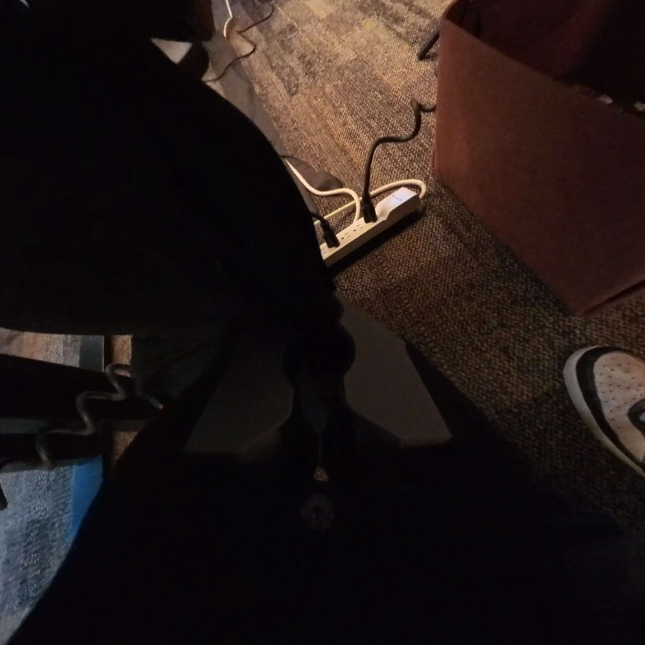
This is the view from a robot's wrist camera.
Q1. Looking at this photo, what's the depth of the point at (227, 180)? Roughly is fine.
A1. Depth: 8 cm.

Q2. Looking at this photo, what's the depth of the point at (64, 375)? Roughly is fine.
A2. Depth: 32 cm.

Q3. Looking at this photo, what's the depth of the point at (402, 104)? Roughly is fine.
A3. Depth: 63 cm.

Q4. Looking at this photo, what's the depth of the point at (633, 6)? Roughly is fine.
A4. Depth: 38 cm.

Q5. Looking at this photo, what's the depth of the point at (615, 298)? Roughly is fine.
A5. Depth: 33 cm.

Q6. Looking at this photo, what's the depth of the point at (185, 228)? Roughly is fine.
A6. Depth: 9 cm.

